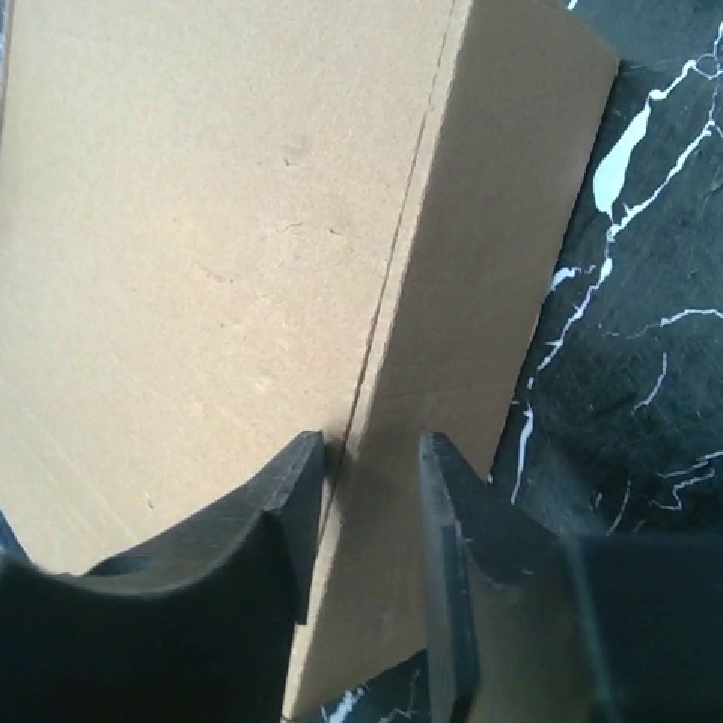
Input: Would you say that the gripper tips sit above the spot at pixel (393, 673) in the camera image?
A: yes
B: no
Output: A
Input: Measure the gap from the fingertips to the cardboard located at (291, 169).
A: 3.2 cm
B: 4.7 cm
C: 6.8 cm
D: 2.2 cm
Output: C
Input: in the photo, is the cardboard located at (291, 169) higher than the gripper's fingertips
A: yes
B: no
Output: A
